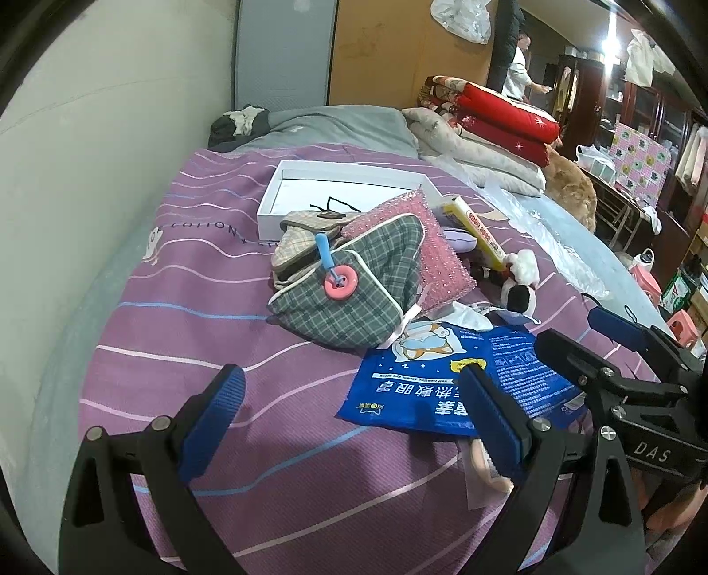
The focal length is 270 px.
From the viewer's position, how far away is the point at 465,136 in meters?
0.788

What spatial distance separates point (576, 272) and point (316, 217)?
0.628 meters

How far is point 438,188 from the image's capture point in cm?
49.5

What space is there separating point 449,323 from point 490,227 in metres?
0.268

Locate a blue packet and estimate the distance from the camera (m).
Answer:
(443,376), 0.165 m

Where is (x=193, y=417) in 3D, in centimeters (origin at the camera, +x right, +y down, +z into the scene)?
(-5.1, 4.1, 6.8)

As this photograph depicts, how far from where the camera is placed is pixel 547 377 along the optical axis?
0.154 m

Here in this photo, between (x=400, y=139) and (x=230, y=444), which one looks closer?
(x=230, y=444)

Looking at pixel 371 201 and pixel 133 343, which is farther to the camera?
pixel 371 201

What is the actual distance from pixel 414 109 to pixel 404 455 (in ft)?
4.108

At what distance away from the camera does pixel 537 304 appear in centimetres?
27.5

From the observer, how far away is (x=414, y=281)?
19.7cm

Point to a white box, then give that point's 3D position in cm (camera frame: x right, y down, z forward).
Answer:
(275, 203), at (-12.1, -12.9, 39.4)

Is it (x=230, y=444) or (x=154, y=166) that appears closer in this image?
(x=230, y=444)

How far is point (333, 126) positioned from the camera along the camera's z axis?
804 mm

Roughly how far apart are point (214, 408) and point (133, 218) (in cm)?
54.3

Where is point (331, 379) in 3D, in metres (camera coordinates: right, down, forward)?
(-0.014, 0.060, 0.171)

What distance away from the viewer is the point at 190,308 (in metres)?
0.187

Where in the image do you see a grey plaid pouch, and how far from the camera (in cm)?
(358, 294), 18.7 cm

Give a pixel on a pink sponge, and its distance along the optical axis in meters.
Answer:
(439,256), 0.215 meters

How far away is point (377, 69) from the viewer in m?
0.945
